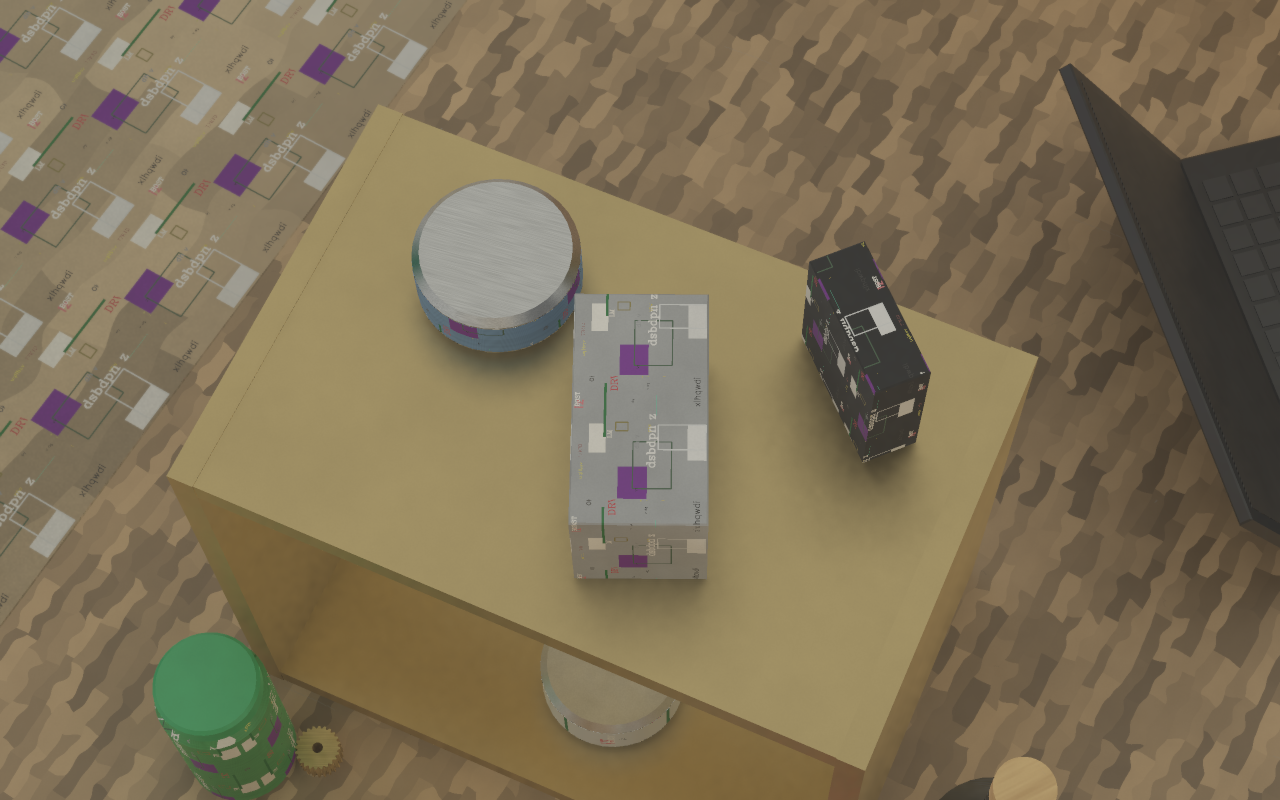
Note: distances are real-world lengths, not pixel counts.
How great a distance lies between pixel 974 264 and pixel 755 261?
37.5 centimetres

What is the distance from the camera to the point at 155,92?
8.739 ft

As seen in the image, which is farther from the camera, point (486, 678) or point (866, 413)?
point (486, 678)

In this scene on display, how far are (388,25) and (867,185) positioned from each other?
119.9 cm

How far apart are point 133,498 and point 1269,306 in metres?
0.732

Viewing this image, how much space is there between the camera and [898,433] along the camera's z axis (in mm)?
1180

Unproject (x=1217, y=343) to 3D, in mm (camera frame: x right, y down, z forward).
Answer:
(344, -34, 1446)

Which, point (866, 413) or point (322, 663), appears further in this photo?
point (322, 663)

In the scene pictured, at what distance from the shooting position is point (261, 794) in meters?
1.434

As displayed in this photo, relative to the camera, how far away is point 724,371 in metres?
1.219

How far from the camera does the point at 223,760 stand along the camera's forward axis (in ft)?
4.464

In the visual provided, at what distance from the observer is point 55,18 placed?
2706 millimetres

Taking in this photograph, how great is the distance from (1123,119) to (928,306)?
17.4cm

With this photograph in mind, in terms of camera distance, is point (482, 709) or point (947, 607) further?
point (482, 709)

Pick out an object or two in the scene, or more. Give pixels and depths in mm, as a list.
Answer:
- jar [224, 716]: 1327 mm
- can [497, 265]: 1207 mm

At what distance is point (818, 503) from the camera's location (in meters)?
1.189

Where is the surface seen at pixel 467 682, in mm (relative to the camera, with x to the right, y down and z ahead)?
(-103, 169, 1455)

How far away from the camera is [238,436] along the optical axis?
3.964 ft
